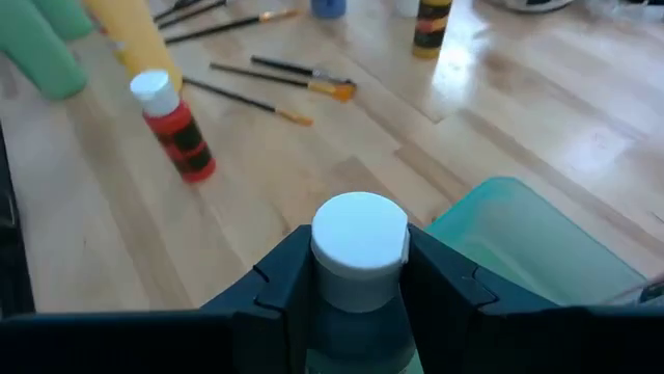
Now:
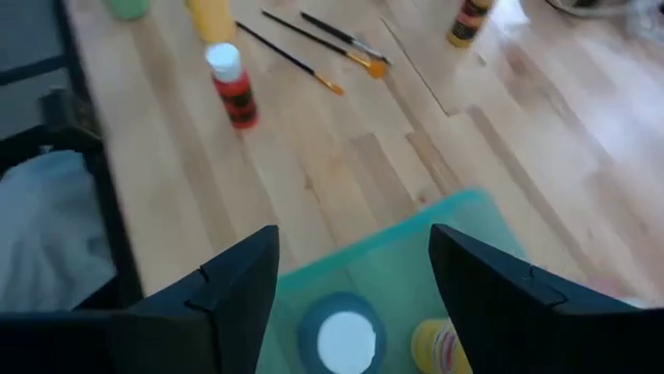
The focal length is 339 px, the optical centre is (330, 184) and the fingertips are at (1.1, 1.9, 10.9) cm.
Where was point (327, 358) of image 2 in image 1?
out of view
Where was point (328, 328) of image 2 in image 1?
out of view
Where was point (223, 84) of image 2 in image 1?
[157, 120]
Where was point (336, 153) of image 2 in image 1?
[316, 186]
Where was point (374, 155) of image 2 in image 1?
[362, 180]
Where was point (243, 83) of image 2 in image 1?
[181, 114]
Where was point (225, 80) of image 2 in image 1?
[158, 114]
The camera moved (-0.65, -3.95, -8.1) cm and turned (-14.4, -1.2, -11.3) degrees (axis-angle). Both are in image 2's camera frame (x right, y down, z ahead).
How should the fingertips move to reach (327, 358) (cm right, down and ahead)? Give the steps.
Match in image 1: out of view, so can't triangulate
Depth ~ 15.5 cm
Right of the camera = (x - centre x) * depth / focal length = (327 - 330) * 15.5 / 339 = -0.1 cm
Down from the camera = (y - centre y) * depth / focal length = (358 - 184) * 15.5 / 339 = 8.0 cm
Offset = (right, down, depth) - fingertips = (-0.1, 8.0, 15.5) - (1.1, 1.9, 10.9) = (-1.2, 6.1, 4.6) cm
Would closing now pinch that exact spot? no
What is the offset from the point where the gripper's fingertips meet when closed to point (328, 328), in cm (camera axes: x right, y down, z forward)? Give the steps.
Match in image 1: out of view, so can't triangulate
Depth ~ 16.2 cm
Right of the camera = (x - centre x) * depth / focal length = (328 - 330) * 16.2 / 339 = -0.1 cm
Down from the camera = (y - centre y) * depth / focal length = (328 - 184) * 16.2 / 339 = 6.9 cm
Offset = (right, down, depth) - fingertips = (-0.1, 6.9, 16.2) - (1.1, 1.9, 10.9) = (-1.2, 5.0, 5.3) cm
Would closing now pinch that exact spot? no
